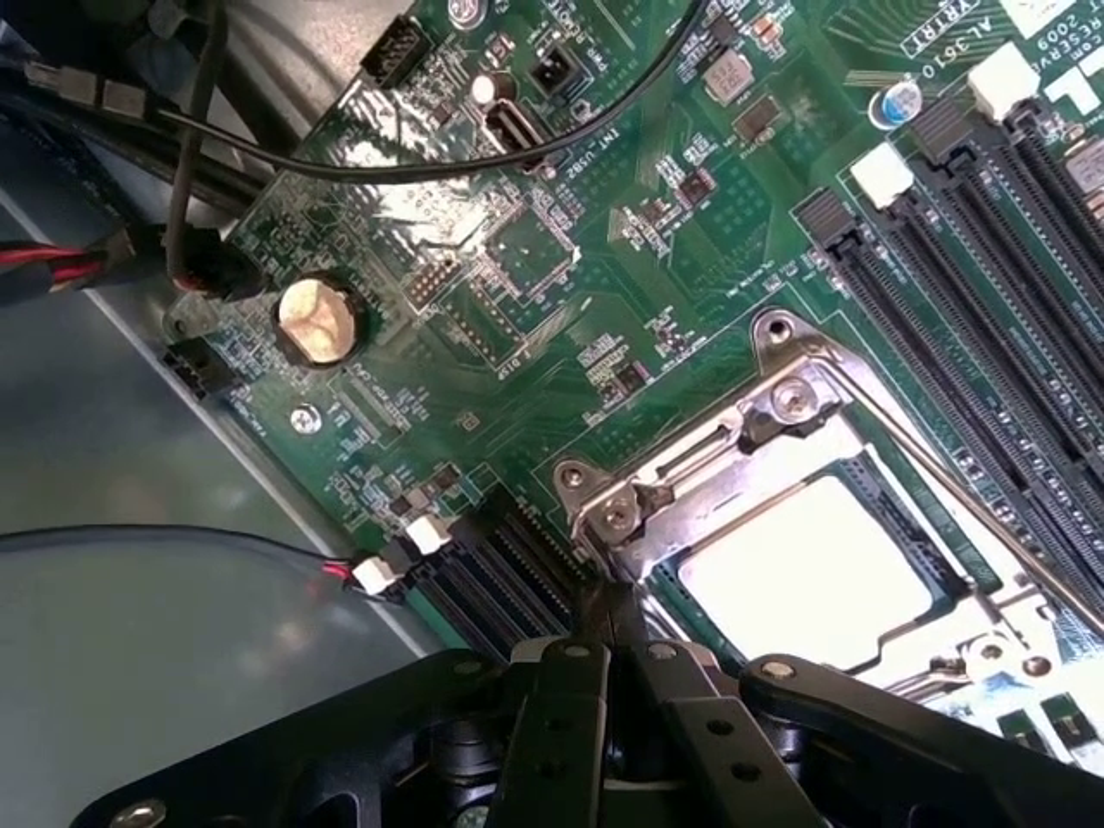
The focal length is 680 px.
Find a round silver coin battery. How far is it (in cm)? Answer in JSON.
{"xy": [321, 321], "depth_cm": 15.9}
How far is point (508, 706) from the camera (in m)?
0.105
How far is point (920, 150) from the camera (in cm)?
11.1
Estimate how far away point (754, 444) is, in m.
0.143
